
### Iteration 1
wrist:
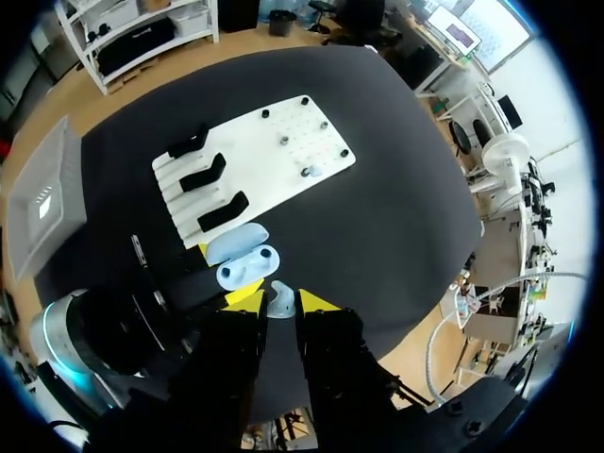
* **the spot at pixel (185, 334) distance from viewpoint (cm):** 13.6
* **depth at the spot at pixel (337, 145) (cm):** 31.2

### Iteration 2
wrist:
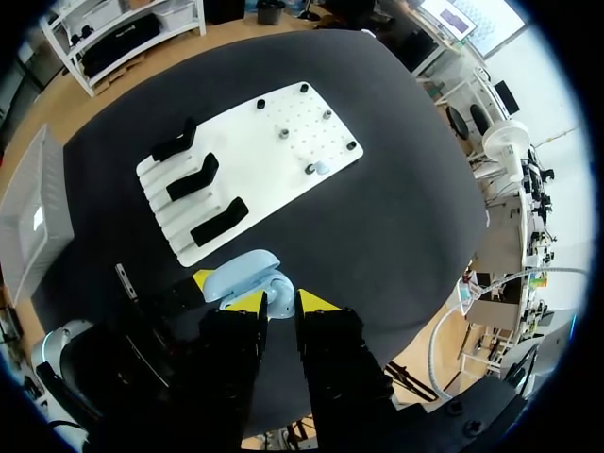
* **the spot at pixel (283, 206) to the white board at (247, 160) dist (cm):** 7.4
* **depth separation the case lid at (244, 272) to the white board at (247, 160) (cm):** 13.5
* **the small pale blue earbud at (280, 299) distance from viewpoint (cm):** 10.8
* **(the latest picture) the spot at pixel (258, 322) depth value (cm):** 8.1
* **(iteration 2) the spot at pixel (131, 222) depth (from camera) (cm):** 20.5
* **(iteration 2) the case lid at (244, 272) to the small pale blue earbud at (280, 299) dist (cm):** 2.6
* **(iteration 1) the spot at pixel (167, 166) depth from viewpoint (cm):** 25.3
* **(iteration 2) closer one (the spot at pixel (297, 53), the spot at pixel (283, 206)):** spot at pixel (283, 206)
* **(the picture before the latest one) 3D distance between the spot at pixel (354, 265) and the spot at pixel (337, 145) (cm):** 19.8
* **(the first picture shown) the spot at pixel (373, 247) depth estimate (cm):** 30.1
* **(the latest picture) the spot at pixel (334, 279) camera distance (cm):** 25.2
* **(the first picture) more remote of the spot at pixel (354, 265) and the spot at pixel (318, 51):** spot at pixel (318, 51)
